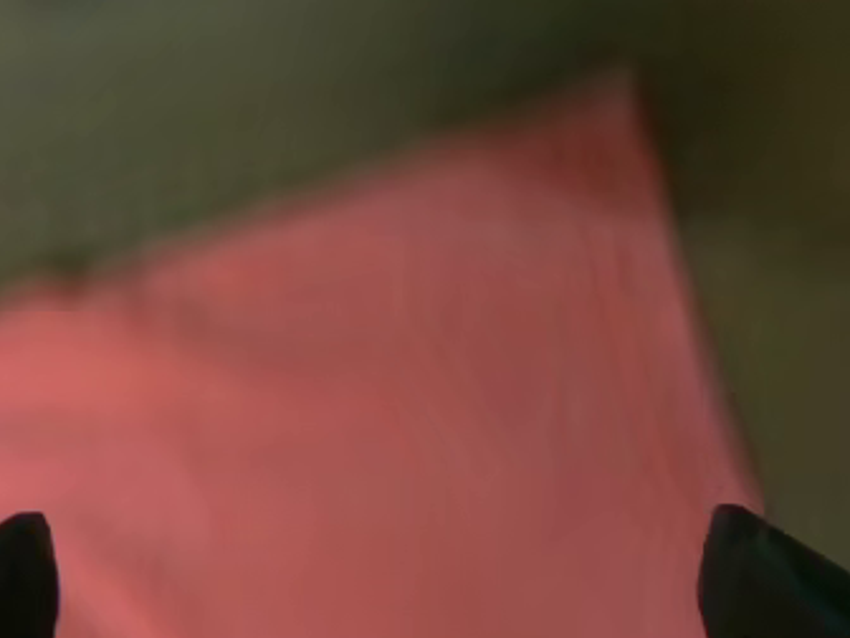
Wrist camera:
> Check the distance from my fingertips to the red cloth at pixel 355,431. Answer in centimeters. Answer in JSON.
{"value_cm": 12.7}
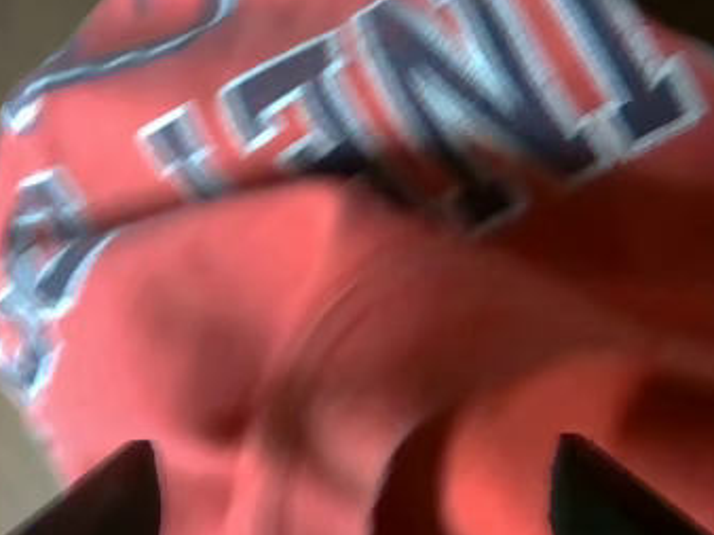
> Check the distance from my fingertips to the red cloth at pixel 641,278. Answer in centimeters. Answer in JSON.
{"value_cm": 5.3}
